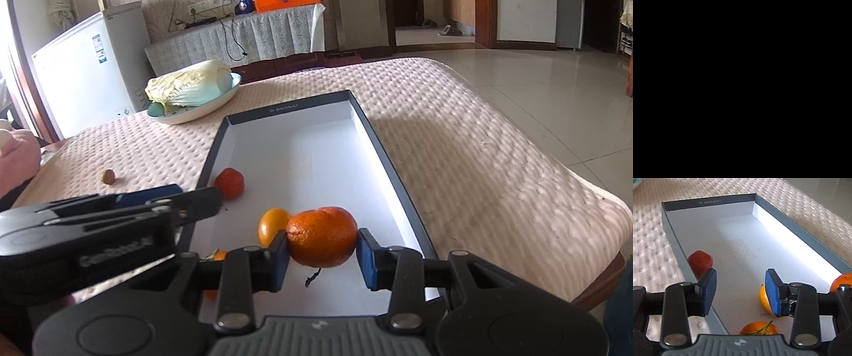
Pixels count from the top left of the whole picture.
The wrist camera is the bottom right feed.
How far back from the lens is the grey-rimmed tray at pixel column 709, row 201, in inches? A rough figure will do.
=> approximately 14in
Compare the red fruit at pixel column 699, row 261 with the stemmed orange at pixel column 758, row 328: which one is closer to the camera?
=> the stemmed orange
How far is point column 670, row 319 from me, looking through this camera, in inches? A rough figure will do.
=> approximately 3in
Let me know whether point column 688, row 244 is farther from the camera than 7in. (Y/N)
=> Y
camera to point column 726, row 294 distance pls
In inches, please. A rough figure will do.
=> approximately 10in
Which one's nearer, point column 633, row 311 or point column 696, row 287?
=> point column 633, row 311
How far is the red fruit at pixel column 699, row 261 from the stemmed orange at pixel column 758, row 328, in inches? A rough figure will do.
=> approximately 4in
